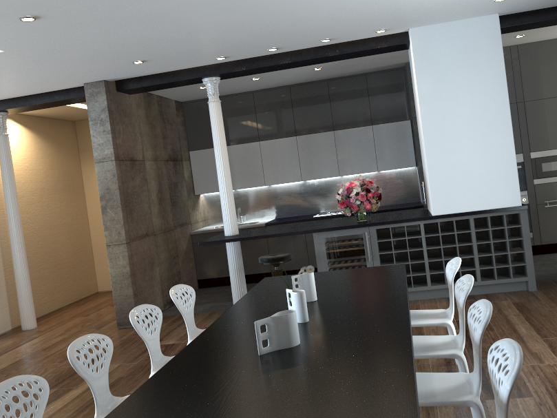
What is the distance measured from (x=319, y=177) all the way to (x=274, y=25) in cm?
412

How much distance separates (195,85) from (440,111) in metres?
3.55

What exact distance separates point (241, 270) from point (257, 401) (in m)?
5.26

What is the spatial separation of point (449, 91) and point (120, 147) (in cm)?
395

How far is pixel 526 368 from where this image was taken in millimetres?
4347

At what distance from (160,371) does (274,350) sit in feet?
1.80

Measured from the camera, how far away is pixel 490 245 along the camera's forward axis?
675 centimetres

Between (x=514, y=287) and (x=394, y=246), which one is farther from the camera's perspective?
(x=394, y=246)

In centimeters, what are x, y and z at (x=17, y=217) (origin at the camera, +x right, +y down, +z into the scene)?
(-346, 12, 815)

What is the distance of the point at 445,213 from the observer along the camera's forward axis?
6.66 metres

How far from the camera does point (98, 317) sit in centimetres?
842

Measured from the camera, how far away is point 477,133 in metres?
6.53

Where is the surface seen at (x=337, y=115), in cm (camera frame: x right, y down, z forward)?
(91, -146, 945)

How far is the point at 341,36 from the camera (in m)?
6.53

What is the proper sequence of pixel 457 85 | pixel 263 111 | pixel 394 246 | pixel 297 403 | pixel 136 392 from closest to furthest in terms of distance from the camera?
pixel 297 403, pixel 136 392, pixel 457 85, pixel 394 246, pixel 263 111

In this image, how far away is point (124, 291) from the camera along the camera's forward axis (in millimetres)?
7427

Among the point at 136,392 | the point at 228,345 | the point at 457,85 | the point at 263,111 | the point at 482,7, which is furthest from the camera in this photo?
the point at 263,111

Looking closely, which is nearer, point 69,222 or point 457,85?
point 457,85

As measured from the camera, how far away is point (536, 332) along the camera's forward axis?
16.9 ft

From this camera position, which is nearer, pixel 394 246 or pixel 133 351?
pixel 133 351

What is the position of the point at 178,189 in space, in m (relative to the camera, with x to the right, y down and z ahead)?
(-1.52, -0.29, 9.31)

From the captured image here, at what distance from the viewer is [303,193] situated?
10.0 m

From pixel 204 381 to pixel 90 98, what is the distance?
5448mm
